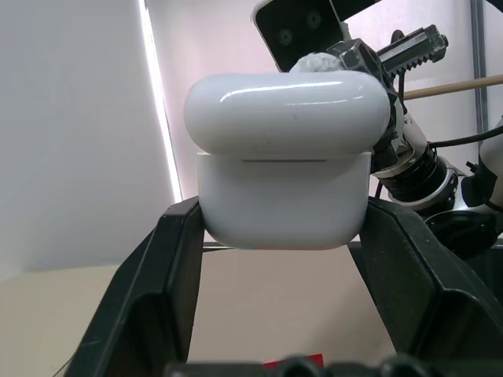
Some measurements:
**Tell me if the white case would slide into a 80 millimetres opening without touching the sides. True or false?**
true

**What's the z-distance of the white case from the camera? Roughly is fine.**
The white case sits about 85 millimetres away.

